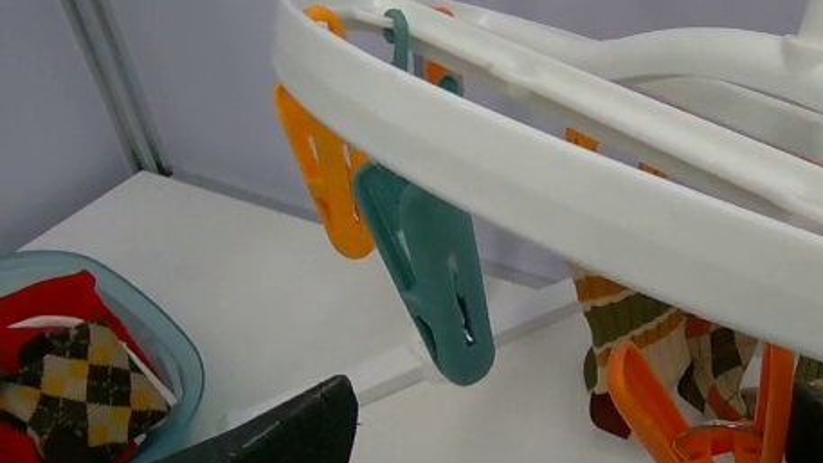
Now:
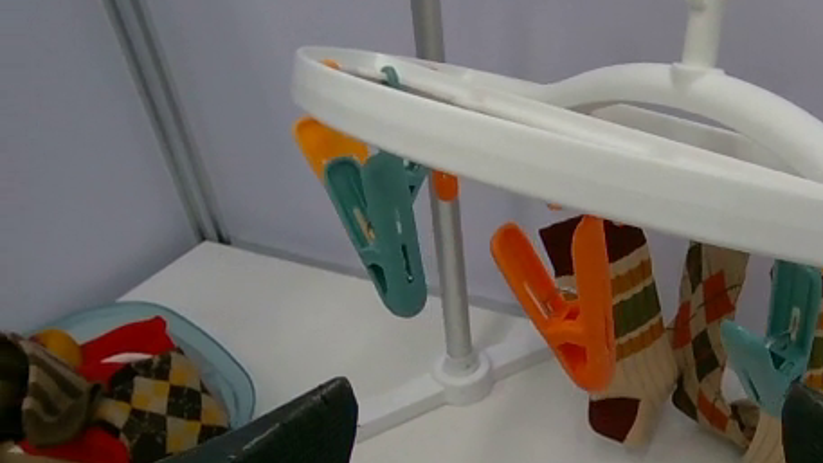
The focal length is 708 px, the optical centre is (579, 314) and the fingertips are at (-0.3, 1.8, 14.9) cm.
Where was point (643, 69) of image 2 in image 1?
[742, 39]
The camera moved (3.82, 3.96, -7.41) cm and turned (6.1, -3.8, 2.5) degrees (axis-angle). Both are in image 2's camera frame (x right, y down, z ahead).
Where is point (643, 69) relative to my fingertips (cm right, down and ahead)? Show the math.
Match in image 1: (742, 39)
Lens distortion: small
With the camera's turn undone = (742, 39) rotated by (-6.1, 3.8, -2.5) degrees = (775, 111)
Shift in x = 775 - 643 = 132 px
Pixels from centre = 775 - 579 = 196 px
Depth = (focal length * move right - pixels from centre * move ahead) / shift = (708 * 3.82 - 196 * (-7.41)) / 132 = (2704.56 - (-1452.36)) / 132 = 4156.92 / 132 = 31.5 cm
Right of the camera = (x - centre x) * depth / focal length = (643 - 579) * 31.5 / 708 = 2.8 cm
Down from the camera = (y - centre y) * depth / focal length = (69 - 314) * 31.5 / 708 = -10.9 cm
Offset = (right, down, depth) - fingertips = (2.8, -10.9, 31.5) - (-0.3, 1.8, 14.9) = (3.1, -12.7, 16.6) cm
Is that point where the fingertips would close? no
